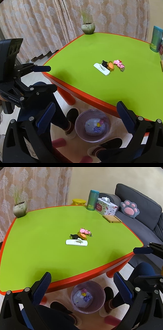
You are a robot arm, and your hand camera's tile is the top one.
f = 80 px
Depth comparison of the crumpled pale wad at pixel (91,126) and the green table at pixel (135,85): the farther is the crumpled pale wad.
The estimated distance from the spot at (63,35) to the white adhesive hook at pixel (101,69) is 110 cm.
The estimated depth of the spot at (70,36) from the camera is 103 cm.
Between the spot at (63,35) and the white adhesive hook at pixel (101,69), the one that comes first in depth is the white adhesive hook at pixel (101,69).
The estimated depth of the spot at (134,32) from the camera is 83 cm.
